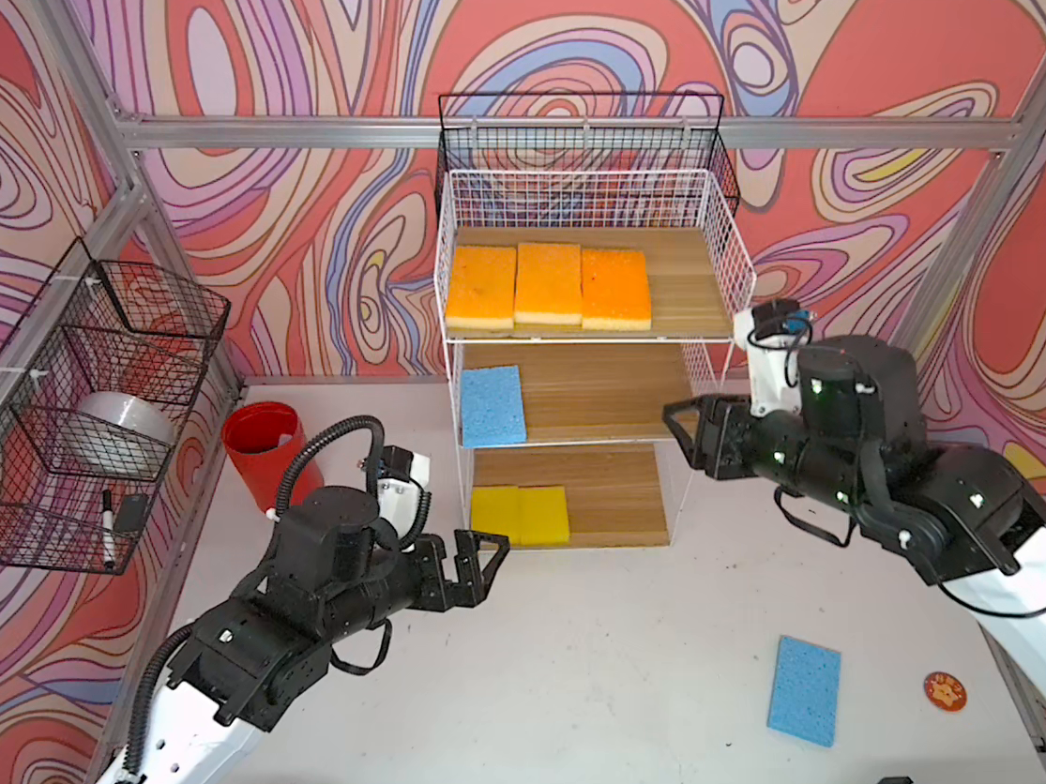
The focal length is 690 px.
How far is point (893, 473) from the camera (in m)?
0.456
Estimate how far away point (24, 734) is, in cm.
75.2
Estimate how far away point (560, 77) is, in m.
0.905
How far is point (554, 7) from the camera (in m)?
0.843
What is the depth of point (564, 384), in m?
0.881
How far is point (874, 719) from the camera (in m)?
0.853
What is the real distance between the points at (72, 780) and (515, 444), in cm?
66.5
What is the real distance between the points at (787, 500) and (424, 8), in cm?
85.3
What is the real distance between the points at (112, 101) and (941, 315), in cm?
127.1
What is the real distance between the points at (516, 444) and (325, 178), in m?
0.507
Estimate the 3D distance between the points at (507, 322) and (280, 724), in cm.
41.4
